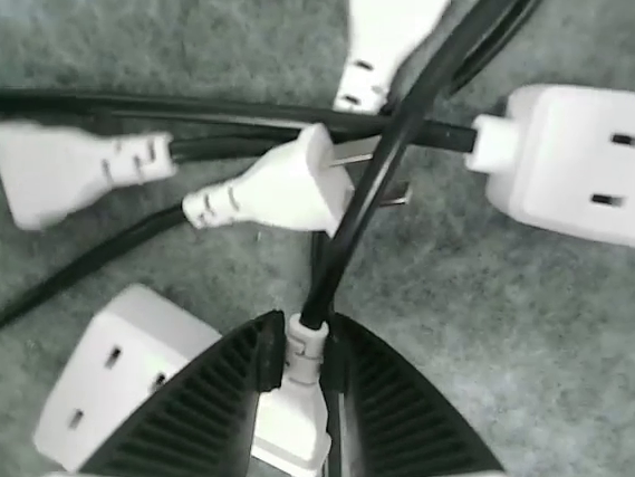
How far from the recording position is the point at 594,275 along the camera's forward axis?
12.6 cm

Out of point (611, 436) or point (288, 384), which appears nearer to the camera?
point (288, 384)

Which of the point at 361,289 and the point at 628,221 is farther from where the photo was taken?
the point at 361,289

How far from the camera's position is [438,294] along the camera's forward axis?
130mm

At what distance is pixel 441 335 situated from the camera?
0.134m

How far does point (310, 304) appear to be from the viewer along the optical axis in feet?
0.370

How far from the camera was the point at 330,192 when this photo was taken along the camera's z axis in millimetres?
107

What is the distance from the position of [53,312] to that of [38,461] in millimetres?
51

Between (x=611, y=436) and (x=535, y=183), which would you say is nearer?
(x=535, y=183)

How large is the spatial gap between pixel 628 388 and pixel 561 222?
6.5 cm

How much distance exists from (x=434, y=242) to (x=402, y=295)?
0.016m

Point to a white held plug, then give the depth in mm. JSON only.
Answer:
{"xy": [287, 421], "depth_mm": 115}

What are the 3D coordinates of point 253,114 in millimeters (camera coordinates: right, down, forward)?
(-14, -28, 114)

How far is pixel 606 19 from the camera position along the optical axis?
0.110 m

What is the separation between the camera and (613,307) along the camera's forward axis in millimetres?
128

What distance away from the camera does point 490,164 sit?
0.104m

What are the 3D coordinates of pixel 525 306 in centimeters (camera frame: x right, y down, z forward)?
(5.4, 1.8, 12.9)
